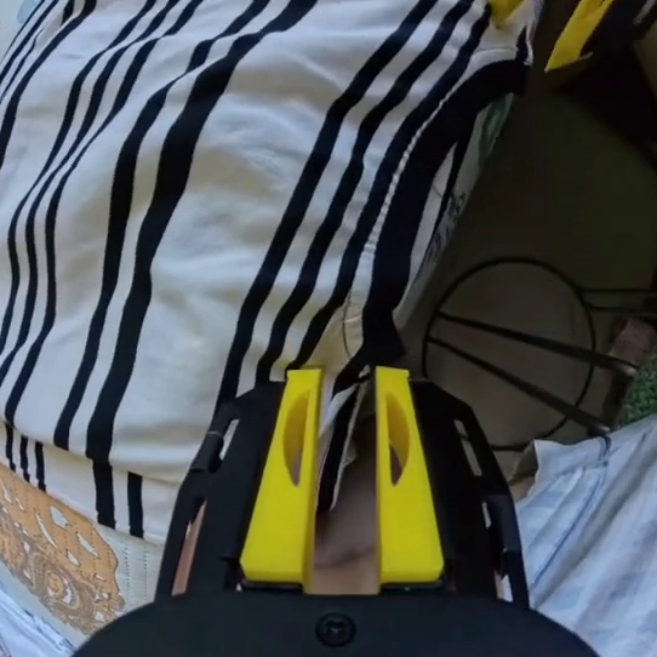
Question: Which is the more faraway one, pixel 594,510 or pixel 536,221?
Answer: Pixel 536,221

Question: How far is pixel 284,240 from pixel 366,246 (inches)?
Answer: Roughly 1.3 inches

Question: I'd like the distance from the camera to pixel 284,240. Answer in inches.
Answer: Roughly 5.2 inches

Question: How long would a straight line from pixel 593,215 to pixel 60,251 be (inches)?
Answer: Roughly 33.1 inches

